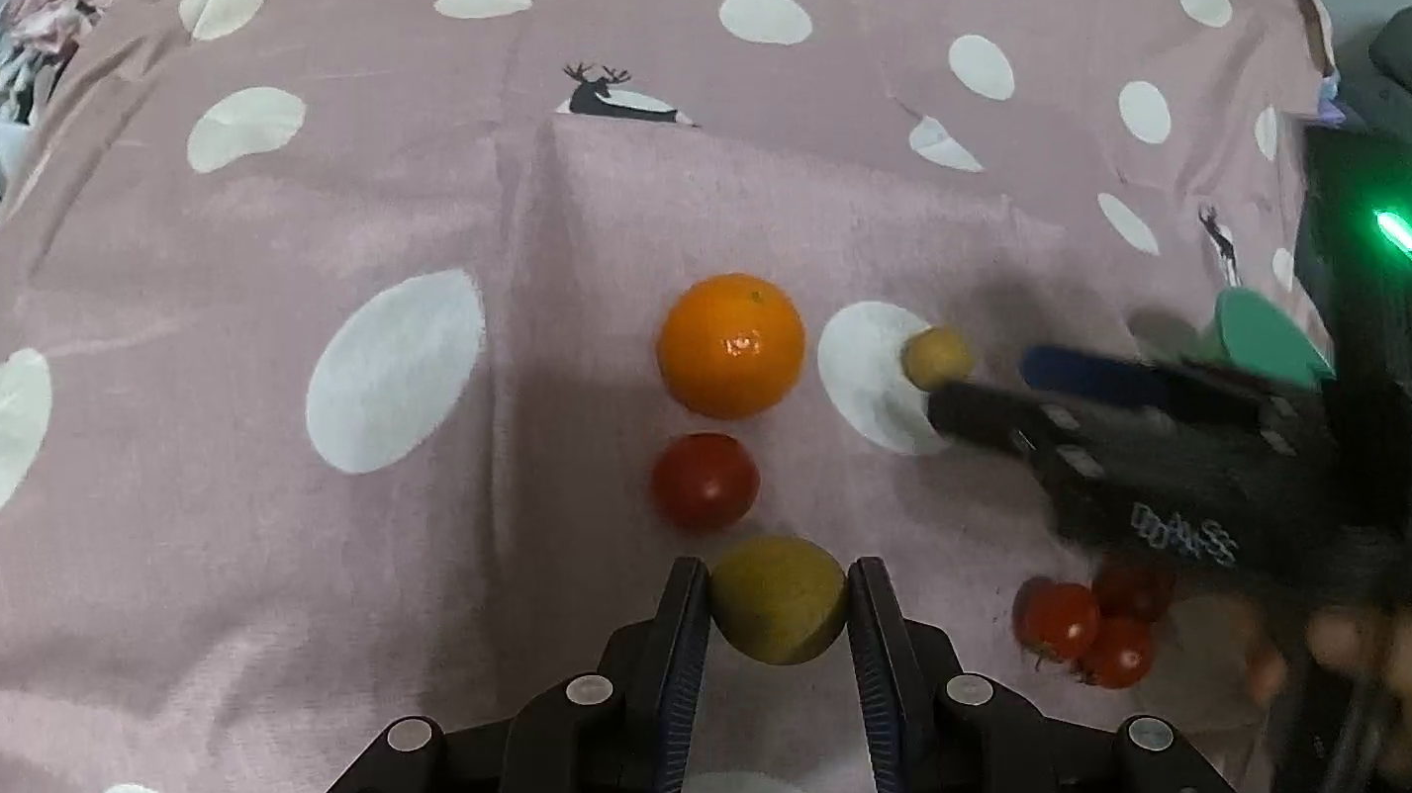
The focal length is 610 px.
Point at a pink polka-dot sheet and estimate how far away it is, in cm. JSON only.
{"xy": [486, 51], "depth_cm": 27.1}
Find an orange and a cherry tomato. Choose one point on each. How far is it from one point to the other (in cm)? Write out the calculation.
Orange: at (733, 342), depth ≈ 17.9 cm
Cherry tomato: at (706, 476), depth ≈ 16.8 cm
Difference in the image plane ≈ 3.9 cm
Depth difference = 17.9 - 16.8 = 1.1 cm
Distance = sqrt(difference in the image plane^2 + depth difference^2) = sqrt(3.9^2 + 1.1^2) = 4.1 cm
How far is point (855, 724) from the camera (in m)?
0.163
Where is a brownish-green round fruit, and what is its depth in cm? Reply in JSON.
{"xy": [777, 591], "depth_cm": 10.8}
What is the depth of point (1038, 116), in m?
0.458
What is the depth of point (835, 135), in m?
0.323
